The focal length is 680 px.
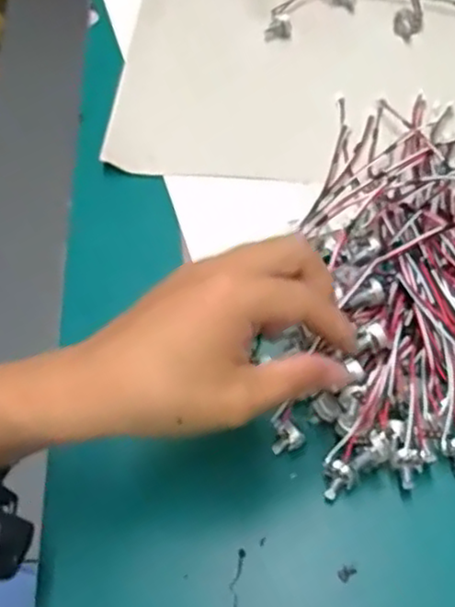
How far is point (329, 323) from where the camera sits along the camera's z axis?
0.313 metres

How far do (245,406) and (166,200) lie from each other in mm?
247

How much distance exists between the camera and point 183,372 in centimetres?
28.0

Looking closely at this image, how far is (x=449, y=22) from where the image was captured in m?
0.546

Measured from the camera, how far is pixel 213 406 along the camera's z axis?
281 millimetres

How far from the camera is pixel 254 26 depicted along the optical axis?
56.6 cm

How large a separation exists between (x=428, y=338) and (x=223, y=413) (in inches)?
5.90

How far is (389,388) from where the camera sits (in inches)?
14.14

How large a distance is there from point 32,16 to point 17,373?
5.199 ft

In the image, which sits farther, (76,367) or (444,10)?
(444,10)

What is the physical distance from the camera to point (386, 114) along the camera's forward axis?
1.633 ft

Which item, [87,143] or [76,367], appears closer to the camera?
[76,367]

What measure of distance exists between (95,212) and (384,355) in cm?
24.2

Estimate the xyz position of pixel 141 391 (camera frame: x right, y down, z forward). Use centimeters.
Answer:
(-3.5, 3.7, 28.1)

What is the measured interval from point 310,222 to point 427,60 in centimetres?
18.5

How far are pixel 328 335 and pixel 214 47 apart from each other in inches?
12.91

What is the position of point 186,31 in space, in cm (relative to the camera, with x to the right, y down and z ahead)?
(-3.1, -21.4, 56.7)

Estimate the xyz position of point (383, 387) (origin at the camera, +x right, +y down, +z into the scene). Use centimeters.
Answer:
(8.5, 4.6, 36.0)

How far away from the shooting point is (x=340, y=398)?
1.212 feet

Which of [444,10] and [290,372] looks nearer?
[290,372]

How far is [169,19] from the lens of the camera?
57.6 centimetres
